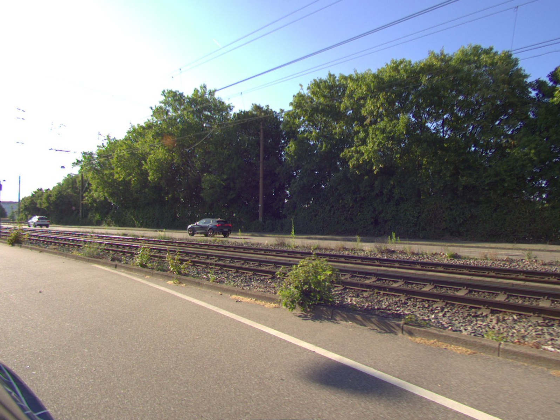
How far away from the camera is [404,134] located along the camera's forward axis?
81.6 feet

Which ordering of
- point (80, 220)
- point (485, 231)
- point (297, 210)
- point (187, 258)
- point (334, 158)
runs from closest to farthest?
point (187, 258), point (485, 231), point (297, 210), point (334, 158), point (80, 220)

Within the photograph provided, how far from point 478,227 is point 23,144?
30.7 meters

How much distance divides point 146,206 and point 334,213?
3297 cm

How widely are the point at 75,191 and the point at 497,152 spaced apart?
7638cm

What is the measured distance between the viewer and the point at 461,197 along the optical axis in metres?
25.0

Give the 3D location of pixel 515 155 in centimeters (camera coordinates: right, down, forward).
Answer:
(1592, -360, 2316)

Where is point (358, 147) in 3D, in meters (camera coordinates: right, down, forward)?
(6.45, -4.97, 28.22)

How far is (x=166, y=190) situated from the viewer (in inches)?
1949

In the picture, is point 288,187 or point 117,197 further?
point 117,197

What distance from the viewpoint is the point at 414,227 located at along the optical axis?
88.0 feet

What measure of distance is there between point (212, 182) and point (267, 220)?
753 centimetres

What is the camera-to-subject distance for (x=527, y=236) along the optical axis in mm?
22103

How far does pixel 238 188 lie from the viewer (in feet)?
127

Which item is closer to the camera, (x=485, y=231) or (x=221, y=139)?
(x=485, y=231)

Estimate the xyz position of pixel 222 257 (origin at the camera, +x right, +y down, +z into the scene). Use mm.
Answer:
(-1997, 1618, 12222)

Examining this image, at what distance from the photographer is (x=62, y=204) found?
74.0 metres

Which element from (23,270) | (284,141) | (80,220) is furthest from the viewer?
(80,220)

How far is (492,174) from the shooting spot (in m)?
22.5

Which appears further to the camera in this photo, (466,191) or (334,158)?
(334,158)

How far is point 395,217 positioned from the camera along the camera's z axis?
27.7m

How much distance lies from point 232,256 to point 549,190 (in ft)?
66.8

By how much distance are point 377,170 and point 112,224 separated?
1870 inches
